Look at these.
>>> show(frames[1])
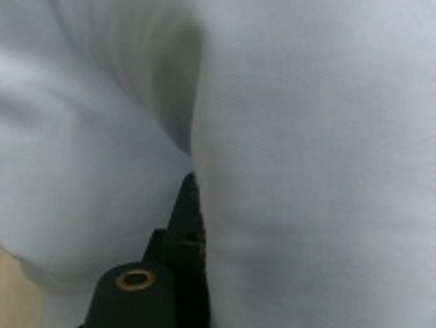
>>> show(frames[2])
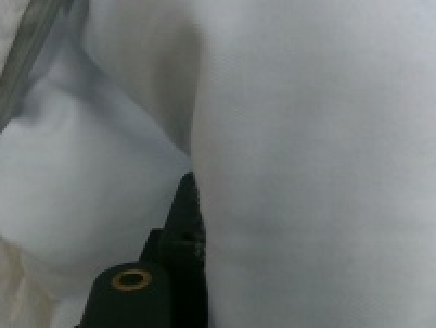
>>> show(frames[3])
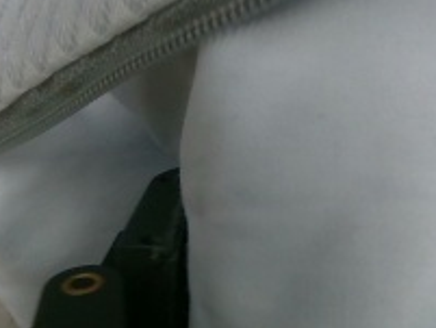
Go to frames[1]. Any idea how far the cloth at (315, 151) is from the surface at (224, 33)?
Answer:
Approx. 20 millimeters
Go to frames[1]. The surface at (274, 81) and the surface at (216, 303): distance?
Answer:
Approx. 32 millimeters
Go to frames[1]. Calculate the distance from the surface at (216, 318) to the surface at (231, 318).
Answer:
Approx. 4 millimeters
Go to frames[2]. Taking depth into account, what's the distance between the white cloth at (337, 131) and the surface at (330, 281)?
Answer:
Approx. 19 millimeters
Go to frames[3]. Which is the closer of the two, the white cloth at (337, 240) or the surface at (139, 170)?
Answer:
The white cloth at (337, 240)
